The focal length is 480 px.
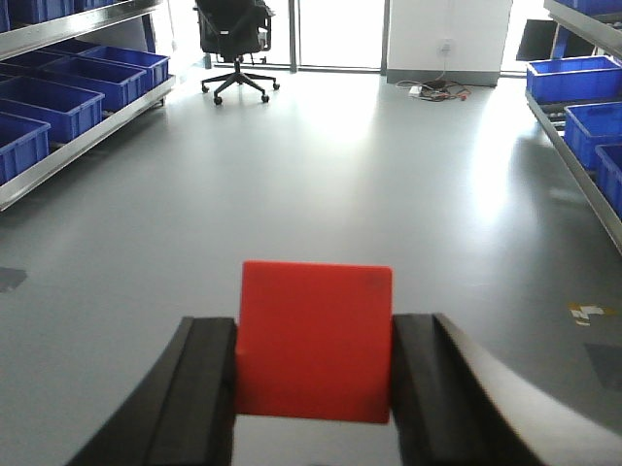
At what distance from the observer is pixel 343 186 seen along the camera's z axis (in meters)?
2.42

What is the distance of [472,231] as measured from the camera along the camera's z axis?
2037mm

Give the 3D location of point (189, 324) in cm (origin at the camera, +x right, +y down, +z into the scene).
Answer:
(-2.7, 2.4, 10.7)

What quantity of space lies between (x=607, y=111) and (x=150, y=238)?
213.2 cm

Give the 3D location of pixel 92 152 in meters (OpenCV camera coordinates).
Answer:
(-1.259, -0.370, 2.806)

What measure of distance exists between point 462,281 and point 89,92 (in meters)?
2.06

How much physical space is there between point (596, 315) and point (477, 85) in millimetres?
2882

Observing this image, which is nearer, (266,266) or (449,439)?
(449,439)

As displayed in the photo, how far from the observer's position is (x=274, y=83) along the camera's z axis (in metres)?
3.96

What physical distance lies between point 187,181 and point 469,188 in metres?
1.43

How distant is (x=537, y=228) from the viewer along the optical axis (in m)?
2.05

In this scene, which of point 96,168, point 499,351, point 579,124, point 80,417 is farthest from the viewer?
point 96,168

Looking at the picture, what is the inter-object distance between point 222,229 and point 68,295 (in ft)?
2.09

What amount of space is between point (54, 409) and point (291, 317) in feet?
4.68

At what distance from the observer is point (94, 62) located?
9.759 feet

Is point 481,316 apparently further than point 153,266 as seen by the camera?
No

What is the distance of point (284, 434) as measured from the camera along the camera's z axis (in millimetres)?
1203

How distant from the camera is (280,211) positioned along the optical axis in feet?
7.21

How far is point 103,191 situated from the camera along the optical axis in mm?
2375

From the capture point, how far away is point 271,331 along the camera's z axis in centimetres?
10.6

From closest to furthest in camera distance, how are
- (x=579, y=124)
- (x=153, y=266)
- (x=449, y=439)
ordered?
(x=449, y=439), (x=153, y=266), (x=579, y=124)

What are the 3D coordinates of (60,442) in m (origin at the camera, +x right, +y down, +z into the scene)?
(-0.611, 0.555, 1.187)

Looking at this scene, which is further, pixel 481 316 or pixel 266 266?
pixel 481 316
